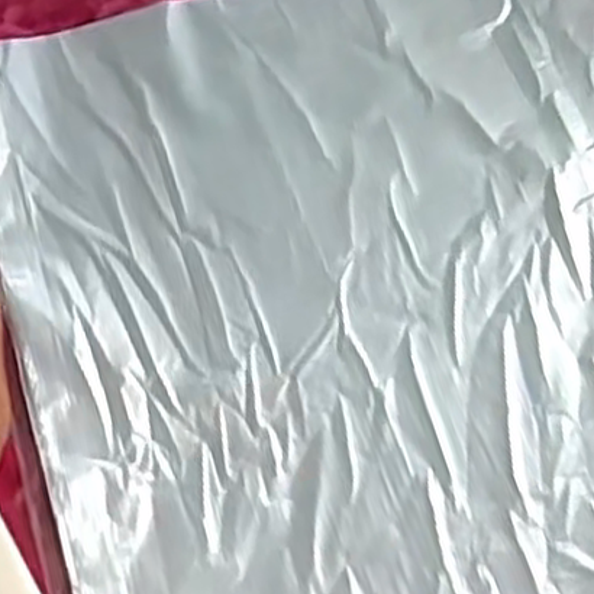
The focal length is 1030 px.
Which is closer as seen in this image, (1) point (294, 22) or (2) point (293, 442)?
(2) point (293, 442)

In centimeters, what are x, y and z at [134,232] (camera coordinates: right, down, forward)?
(-6.3, -2.5, 40.0)

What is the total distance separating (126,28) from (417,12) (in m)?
0.12

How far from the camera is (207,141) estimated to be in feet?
1.36

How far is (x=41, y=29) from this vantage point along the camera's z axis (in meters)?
0.44

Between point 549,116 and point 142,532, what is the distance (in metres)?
0.23

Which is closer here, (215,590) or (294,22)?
(215,590)

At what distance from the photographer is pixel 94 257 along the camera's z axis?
15.52 inches

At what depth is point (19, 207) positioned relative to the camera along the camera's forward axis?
0.40 meters

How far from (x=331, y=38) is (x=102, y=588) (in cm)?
23.4

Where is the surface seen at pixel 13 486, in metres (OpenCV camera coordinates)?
(-0.099, 0.066, 0.365)

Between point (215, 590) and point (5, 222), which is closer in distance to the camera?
point (215, 590)

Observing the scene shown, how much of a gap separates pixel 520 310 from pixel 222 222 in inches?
4.67

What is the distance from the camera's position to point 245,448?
0.36m

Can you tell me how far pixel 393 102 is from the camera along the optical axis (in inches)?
16.66

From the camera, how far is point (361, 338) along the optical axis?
0.38m

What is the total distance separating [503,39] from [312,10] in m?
0.08

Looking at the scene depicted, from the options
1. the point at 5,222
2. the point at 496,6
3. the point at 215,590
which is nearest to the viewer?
the point at 215,590

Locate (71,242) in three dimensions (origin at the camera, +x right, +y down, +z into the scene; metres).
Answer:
(-0.086, -0.021, 0.397)

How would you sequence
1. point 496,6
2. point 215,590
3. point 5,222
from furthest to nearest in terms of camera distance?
1. point 496,6
2. point 5,222
3. point 215,590

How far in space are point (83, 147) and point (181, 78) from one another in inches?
1.93

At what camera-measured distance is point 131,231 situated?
1.313ft

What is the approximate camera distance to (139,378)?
14.67 inches
